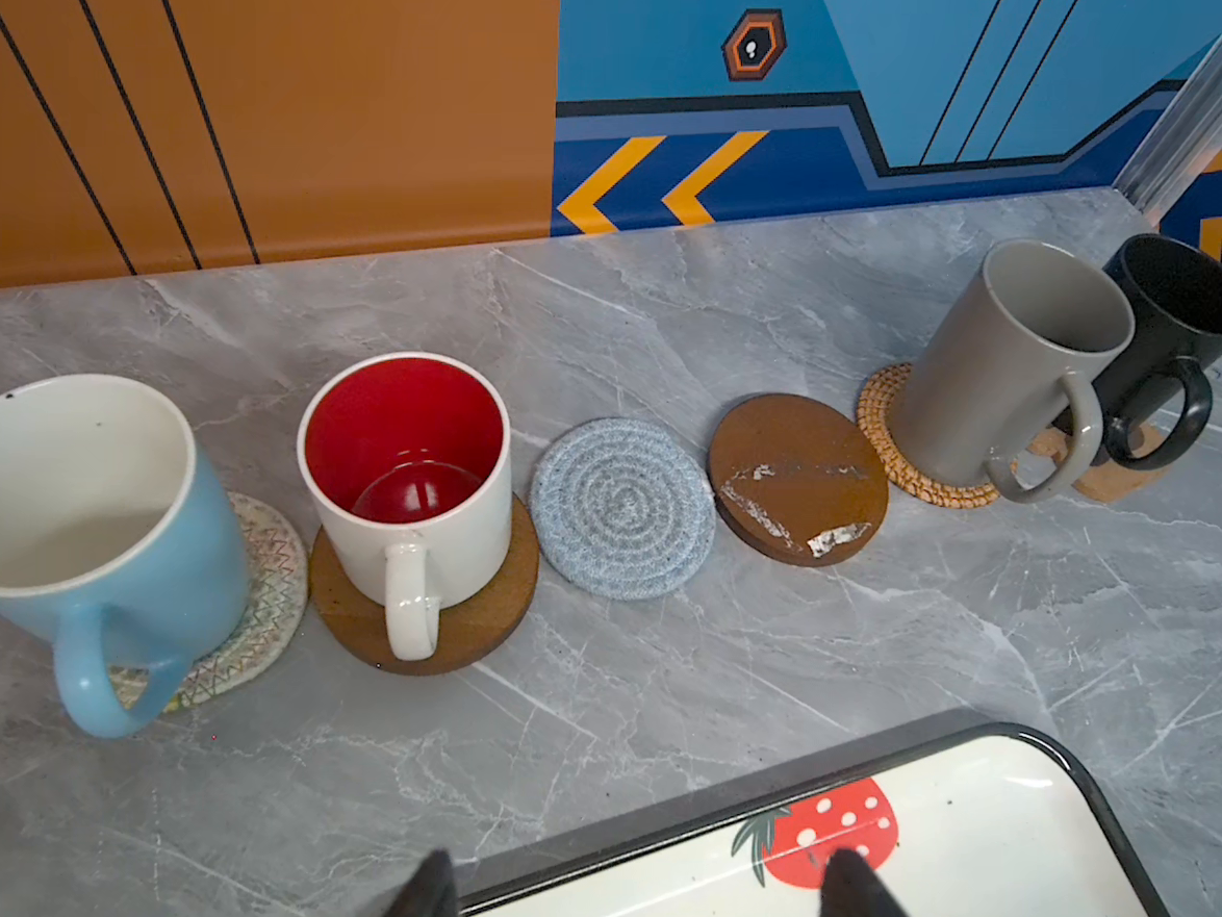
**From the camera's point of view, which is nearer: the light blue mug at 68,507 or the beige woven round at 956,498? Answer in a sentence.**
Of the light blue mug at 68,507 and the beige woven round at 956,498, the one in front from the camera's view is the light blue mug.

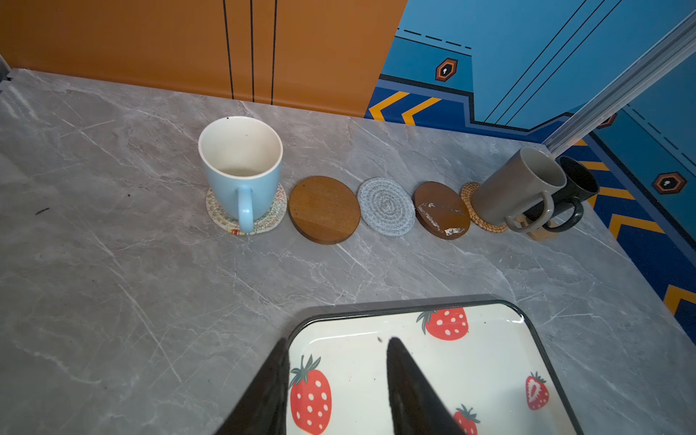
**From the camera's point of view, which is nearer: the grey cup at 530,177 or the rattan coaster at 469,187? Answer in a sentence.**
Of the grey cup at 530,177 and the rattan coaster at 469,187, the one in front from the camera's view is the grey cup.

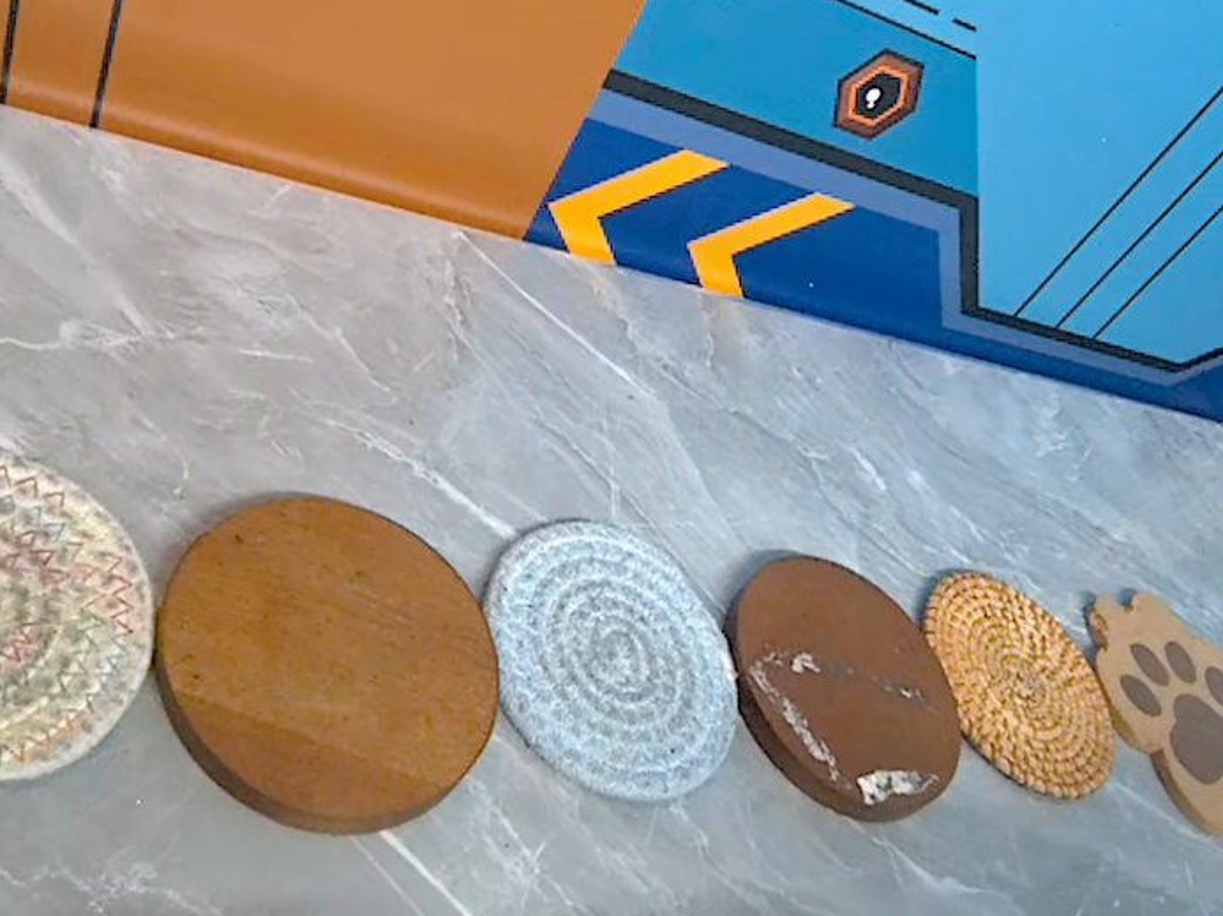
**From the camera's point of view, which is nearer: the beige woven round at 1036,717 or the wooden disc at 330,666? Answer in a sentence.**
Of the beige woven round at 1036,717 and the wooden disc at 330,666, the one in front from the camera's view is the wooden disc.

